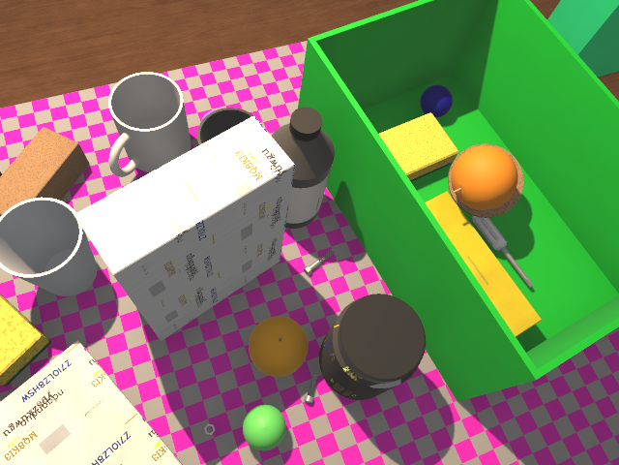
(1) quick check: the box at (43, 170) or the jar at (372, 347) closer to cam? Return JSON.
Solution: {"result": "jar"}
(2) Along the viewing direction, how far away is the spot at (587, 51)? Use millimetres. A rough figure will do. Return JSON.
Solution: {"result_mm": 1433}
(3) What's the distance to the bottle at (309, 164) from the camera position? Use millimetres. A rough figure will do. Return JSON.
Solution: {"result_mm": 511}
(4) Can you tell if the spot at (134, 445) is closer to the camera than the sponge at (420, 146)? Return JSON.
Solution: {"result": true}
